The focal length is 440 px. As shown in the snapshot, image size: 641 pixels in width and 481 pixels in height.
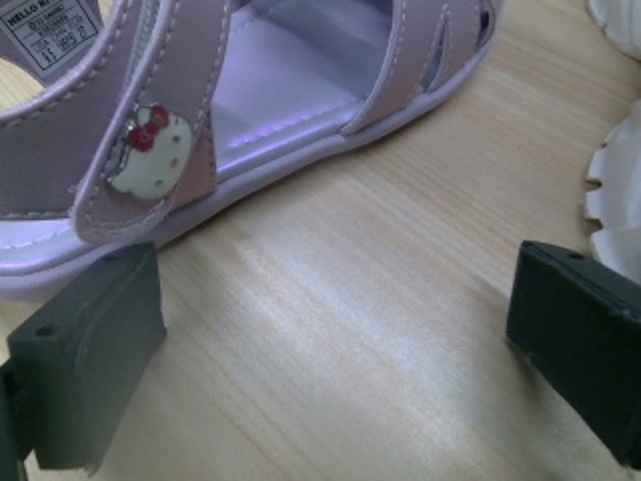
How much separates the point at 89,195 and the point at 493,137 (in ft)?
0.37

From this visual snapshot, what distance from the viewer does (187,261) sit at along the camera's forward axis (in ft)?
0.36

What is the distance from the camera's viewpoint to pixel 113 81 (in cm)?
6.7

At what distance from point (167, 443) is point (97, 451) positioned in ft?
0.09

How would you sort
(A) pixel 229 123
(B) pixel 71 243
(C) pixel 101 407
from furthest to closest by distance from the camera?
1. (A) pixel 229 123
2. (B) pixel 71 243
3. (C) pixel 101 407

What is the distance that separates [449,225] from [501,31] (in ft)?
0.28

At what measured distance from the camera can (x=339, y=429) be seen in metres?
0.09

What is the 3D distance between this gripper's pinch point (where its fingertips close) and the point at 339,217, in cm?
1.3

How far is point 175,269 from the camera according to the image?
0.11m

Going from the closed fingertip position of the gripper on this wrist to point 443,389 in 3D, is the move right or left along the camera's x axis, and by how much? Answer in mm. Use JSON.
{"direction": "right", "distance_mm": 25}

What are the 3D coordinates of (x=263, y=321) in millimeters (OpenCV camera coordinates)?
(-14, 19, 103)

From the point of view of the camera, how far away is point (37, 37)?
102 millimetres

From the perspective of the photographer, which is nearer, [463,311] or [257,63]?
[463,311]

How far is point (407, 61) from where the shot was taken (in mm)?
113

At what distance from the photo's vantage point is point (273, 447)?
9.0 cm

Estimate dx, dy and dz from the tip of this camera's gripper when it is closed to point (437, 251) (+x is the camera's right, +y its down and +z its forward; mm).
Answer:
(27, -4, 1)

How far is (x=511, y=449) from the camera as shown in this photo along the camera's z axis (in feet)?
0.30

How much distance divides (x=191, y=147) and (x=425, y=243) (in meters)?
0.06

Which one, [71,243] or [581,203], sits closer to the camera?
[71,243]

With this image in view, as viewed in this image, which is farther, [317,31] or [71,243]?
[317,31]

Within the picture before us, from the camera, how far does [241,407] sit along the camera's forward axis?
0.305 feet

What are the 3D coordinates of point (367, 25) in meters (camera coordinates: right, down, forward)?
(0.015, -0.068, 0.138)

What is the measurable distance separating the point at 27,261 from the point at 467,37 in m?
0.13

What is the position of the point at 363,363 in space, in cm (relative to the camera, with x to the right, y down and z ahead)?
(1.0, 2.8, 9.9)

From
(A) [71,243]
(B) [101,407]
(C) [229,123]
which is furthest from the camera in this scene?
(C) [229,123]

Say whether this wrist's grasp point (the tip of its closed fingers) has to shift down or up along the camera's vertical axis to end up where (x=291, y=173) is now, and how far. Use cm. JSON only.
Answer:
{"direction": "up", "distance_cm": 2.5}

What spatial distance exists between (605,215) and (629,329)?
0.06m
